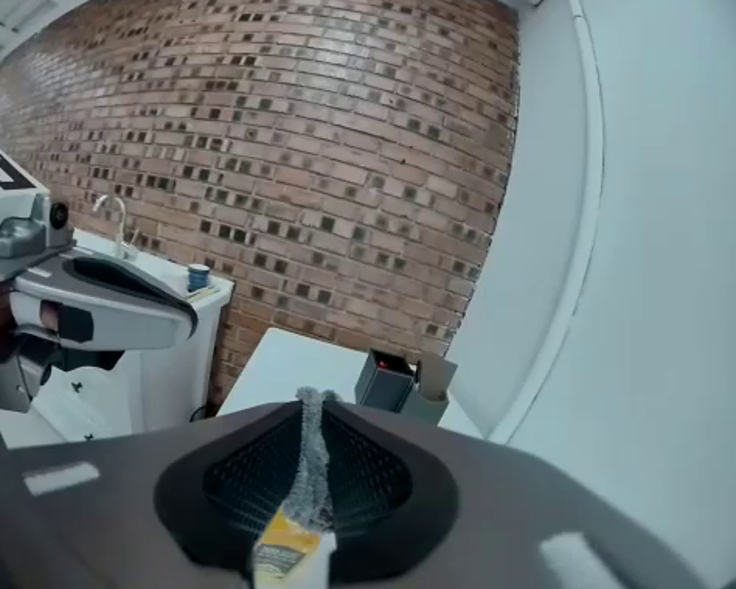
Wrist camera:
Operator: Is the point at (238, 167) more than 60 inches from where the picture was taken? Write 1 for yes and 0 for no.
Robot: 0
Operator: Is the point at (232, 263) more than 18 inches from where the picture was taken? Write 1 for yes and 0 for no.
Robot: 1
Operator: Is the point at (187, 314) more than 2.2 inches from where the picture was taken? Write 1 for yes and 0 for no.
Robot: 1
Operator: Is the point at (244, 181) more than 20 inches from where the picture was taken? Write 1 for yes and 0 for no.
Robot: 1
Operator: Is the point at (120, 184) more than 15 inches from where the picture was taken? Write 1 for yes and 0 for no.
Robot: 1
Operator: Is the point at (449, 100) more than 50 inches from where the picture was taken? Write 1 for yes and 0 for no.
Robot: 0
